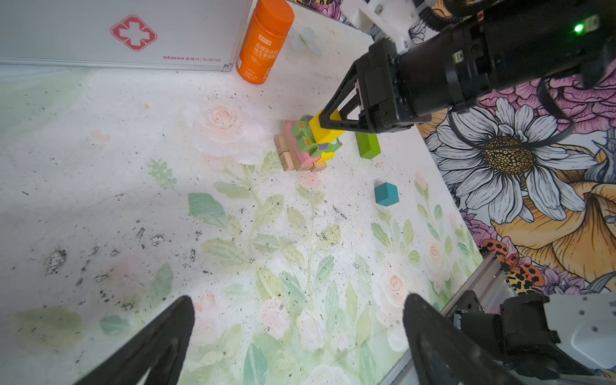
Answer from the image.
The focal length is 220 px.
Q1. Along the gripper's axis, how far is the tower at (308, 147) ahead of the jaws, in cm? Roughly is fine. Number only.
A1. 22

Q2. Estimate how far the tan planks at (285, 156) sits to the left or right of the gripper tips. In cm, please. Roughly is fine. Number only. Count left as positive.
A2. +2

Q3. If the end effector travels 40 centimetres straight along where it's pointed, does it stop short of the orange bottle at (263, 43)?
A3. No

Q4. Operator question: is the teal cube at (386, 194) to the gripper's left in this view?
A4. No

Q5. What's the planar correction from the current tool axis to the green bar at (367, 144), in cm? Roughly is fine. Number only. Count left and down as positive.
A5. -14, +4

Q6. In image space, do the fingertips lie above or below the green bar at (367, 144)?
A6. Below

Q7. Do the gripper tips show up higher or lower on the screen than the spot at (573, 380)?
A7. Higher

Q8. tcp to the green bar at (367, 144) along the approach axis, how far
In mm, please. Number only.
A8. 355

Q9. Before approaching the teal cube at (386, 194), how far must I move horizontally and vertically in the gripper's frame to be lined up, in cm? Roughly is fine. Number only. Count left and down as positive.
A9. -16, +11

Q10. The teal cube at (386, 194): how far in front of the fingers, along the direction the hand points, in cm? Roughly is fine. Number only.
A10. 29

